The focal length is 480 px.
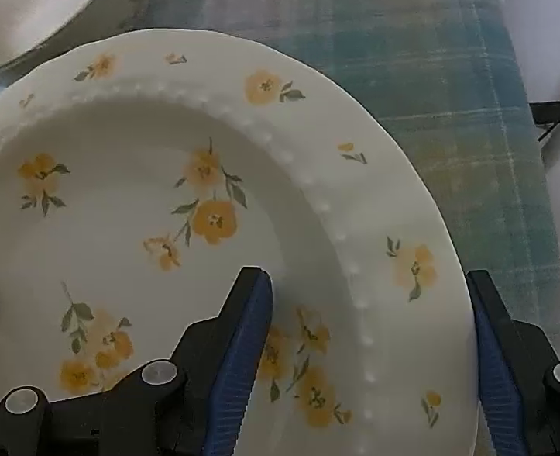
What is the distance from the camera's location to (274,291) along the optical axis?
127mm

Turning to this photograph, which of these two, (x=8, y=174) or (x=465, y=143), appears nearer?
(x=8, y=174)

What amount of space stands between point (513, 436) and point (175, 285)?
4.02 inches

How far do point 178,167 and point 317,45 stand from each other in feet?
0.373

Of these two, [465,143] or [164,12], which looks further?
[164,12]

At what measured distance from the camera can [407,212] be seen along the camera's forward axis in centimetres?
10.6

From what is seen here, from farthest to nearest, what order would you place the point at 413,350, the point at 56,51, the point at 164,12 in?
the point at 164,12 > the point at 56,51 > the point at 413,350

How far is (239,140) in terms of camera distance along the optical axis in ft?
0.408

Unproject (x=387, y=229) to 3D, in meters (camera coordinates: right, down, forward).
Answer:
(0.024, 0.001, 0.107)

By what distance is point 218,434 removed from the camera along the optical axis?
7.9 cm

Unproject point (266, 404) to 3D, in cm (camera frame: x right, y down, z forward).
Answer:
(-0.5, 4.7, 12.3)

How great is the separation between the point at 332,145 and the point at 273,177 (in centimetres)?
1.8

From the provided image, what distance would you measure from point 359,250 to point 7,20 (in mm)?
245

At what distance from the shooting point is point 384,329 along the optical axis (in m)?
0.103

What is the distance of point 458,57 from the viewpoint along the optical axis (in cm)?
20.1

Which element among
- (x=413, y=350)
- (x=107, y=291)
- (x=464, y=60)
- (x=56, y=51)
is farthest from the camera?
(x=464, y=60)

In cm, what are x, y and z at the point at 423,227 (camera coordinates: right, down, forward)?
(3.2, 0.0, 10.4)

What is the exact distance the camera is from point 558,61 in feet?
2.203

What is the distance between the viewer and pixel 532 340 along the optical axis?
83mm

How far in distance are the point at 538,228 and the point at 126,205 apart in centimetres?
15.5

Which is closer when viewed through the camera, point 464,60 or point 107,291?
point 107,291

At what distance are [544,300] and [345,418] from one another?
0.346ft

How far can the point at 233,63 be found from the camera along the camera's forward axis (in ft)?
0.423
